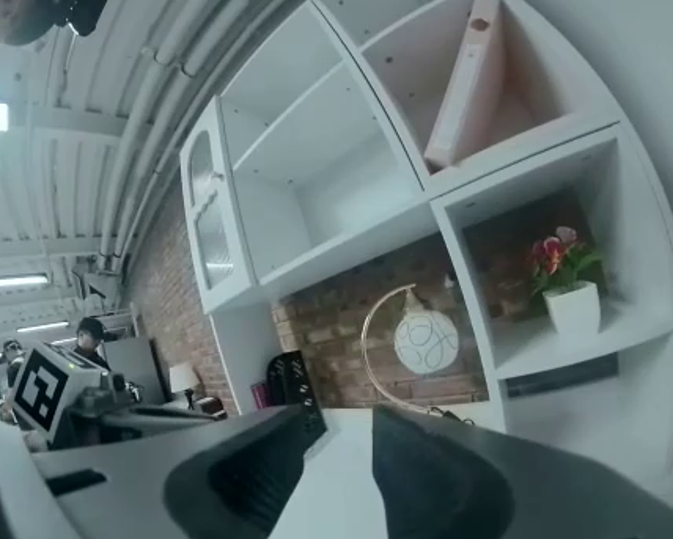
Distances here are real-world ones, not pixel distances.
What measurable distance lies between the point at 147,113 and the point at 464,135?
1975 mm

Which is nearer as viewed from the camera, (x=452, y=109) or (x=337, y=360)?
(x=452, y=109)

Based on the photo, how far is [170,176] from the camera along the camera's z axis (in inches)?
64.45

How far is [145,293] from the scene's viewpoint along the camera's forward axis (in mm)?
2219

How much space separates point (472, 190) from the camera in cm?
27.9

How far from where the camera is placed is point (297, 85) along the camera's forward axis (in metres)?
0.681

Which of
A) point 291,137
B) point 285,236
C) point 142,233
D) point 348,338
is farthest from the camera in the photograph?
point 142,233

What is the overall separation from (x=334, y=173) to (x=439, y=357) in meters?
0.564

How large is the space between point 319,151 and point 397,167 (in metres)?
0.212

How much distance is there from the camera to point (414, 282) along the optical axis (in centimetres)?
63.4

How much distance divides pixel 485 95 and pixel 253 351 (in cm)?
88.7

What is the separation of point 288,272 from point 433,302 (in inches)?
15.18

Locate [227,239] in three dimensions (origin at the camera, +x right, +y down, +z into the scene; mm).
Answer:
(-275, -78, 572)

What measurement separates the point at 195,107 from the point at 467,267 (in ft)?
5.345

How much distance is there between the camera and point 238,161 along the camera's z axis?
1.857ft

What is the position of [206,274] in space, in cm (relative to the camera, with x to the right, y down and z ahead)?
(-39.4, 0.9, 67.2)

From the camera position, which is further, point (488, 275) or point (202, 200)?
point (202, 200)

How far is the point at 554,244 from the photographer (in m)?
0.251

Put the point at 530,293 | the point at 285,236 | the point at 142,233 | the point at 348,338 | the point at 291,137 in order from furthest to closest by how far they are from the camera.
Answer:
the point at 142,233, the point at 348,338, the point at 285,236, the point at 291,137, the point at 530,293

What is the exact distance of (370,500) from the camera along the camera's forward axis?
0.346 meters

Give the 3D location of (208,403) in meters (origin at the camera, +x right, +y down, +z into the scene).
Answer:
(-0.834, 0.848, 1.282)

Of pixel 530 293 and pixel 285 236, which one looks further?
pixel 285 236

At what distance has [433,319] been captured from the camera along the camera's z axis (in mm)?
431
